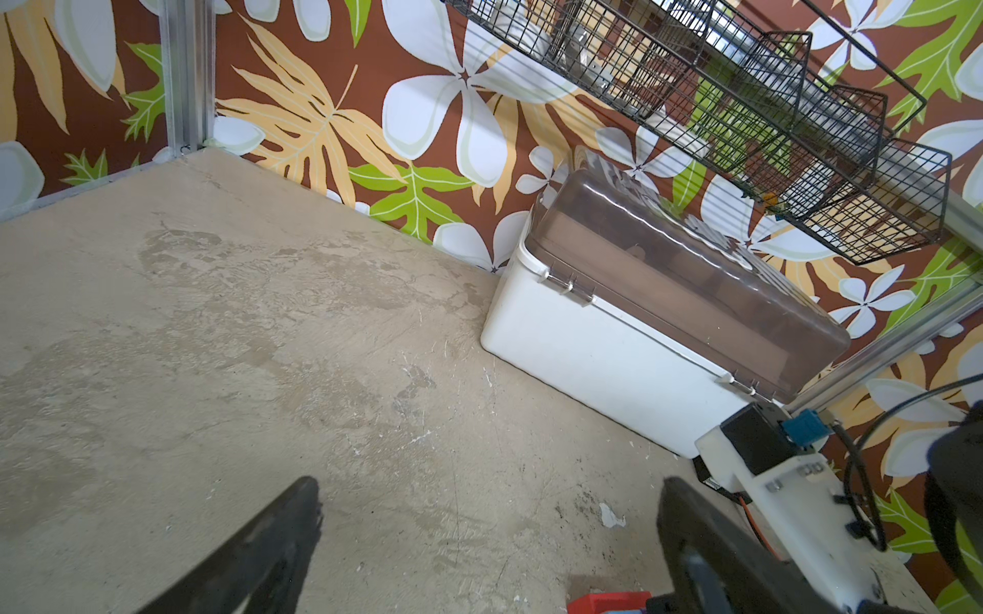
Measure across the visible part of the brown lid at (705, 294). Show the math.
Actual size ≈ 30.9 cm
Endpoints: (554, 199), (823, 368)
Size in the image = √((823 − 554)² + (368 − 199)²) = 318 px
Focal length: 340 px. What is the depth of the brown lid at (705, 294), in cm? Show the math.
Distance = focal length × actual size / size in the image = 340 × 30.9 / 318 = 33.0 cm
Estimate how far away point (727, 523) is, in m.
0.076
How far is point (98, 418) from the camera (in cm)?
21.5
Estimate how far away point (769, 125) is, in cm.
41.8
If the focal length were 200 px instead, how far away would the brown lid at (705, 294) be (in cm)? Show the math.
Distance = focal length × actual size / size in the image = 200 × 30.9 / 318 = 19.4 cm
